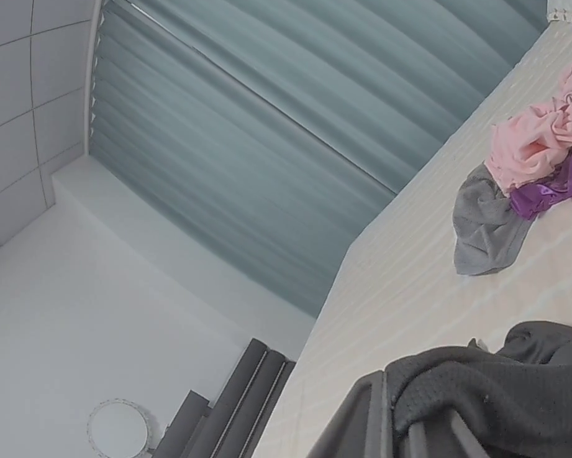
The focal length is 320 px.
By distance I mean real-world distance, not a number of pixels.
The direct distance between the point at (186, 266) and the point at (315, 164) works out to 1.58 m.
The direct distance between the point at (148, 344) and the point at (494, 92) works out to 3.02 m.
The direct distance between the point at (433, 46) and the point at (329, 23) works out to 0.55 m.
